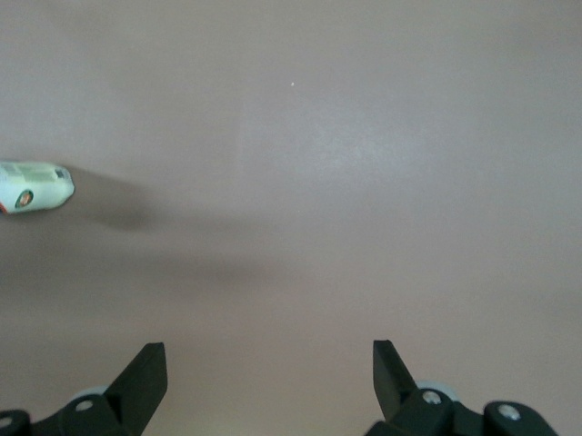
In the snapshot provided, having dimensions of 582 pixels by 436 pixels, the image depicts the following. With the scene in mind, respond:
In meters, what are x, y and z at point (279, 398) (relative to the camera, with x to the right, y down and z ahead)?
(-0.025, 0.328, 0.640)

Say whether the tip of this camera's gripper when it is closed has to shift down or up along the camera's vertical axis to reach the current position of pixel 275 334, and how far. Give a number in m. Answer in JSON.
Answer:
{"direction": "down", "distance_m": 0.145}

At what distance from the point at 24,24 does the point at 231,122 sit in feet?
1.17

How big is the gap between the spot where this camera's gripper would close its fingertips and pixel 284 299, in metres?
0.46

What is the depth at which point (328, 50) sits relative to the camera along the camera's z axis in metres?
0.57

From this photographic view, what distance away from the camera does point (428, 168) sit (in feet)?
1.96

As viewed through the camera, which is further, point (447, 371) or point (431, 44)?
point (447, 371)

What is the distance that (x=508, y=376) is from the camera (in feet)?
2.12

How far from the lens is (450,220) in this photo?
1.997 feet

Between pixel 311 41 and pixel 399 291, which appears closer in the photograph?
pixel 311 41

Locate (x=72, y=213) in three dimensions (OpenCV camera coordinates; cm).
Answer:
(-37.3, -0.9, 58.9)

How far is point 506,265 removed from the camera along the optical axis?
0.62 meters

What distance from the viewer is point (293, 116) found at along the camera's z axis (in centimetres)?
58.1

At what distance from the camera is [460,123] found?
589 mm

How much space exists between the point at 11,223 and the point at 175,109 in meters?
0.34

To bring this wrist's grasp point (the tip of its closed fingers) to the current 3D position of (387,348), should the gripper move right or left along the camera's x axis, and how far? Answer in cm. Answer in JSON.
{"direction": "right", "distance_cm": 4.8}

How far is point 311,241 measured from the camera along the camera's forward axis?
60.7 cm

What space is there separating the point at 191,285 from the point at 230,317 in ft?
0.29

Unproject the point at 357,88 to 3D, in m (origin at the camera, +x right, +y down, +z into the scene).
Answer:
(0.107, -0.216, 0.578)

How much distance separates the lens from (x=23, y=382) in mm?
621

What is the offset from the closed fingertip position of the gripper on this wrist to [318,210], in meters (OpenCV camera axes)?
(0.054, -0.075, 0.437)

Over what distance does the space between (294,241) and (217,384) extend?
29.8 cm

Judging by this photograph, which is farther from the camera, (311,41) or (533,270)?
(533,270)

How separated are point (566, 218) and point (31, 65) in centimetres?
93.5

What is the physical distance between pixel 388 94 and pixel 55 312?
68.3cm
